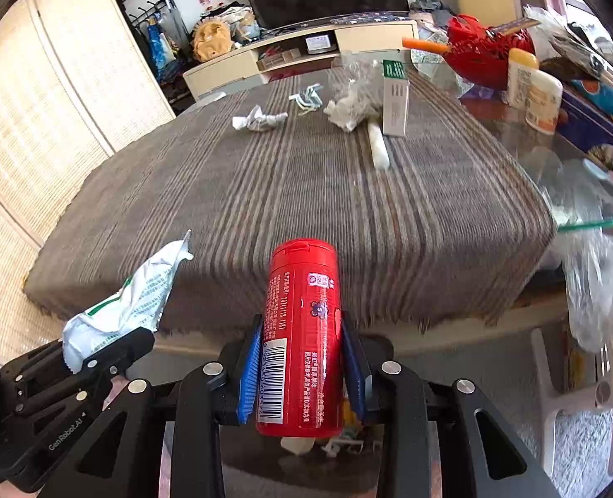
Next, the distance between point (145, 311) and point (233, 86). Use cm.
~166.4 cm
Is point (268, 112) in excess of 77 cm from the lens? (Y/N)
N
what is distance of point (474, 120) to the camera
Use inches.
~8.9 in
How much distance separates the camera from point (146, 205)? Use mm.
~290 mm
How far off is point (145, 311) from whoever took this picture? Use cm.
~13.5 cm
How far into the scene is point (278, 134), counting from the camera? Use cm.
~30.1 cm
